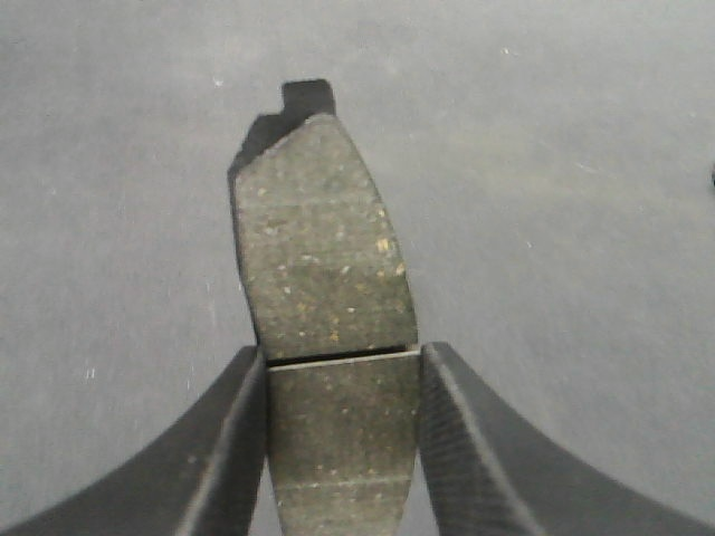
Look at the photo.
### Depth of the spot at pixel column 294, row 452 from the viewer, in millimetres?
~123 millimetres.

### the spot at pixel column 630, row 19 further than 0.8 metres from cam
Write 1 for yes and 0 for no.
0

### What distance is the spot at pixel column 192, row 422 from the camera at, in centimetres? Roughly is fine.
~9 centimetres.

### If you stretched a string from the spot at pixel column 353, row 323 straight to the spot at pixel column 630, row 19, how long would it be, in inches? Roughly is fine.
~25 inches.

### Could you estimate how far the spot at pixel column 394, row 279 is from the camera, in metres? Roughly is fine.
~0.12 metres.

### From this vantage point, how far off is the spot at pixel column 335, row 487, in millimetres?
~127 millimetres.

